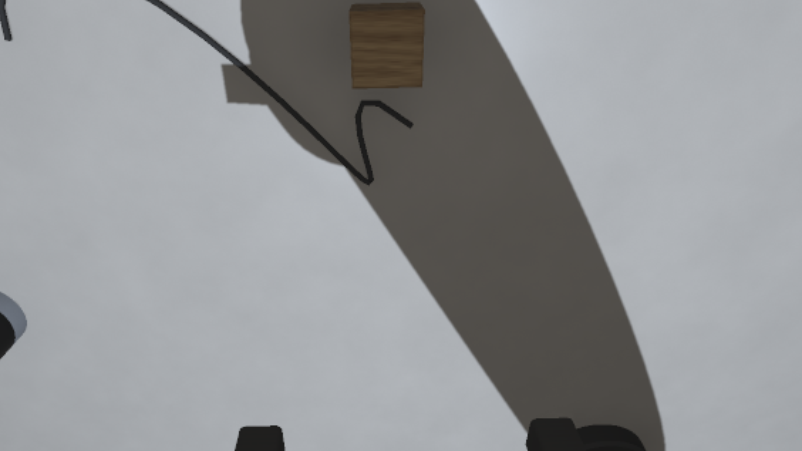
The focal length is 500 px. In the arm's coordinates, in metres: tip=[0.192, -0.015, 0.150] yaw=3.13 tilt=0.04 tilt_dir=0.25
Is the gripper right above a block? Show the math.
Block: pixel (387, 44)
Where the gripper would land: (388, 144)
Gap right in the picture ≈ -0.002 m
Gap up in the picture ≈ 0.064 m
Picture right, in the arm's axes = (cos(yaw), sin(yaw)) = (cos(3.13), sin(3.13)) = (-1.000, 0.012)
Picture up, in the arm's axes = (-sin(yaw), cos(yaw)) = (-0.012, -1.000)
Move = gap right × picture right + gap up × picture up = -0.002 × (-1.000, 0.012) + 0.064 × (-0.012, -1.000) = (0.001, -0.064) m
New position = tip + move = (0.192, -0.015) + (0.001, -0.064) = (0.193, -0.079) m
Length of the move = √(0.001² + (-0.064)²) = 0.064 m
Lined up (within 0.02 m)? 0.064 ≥ 0.02, so no
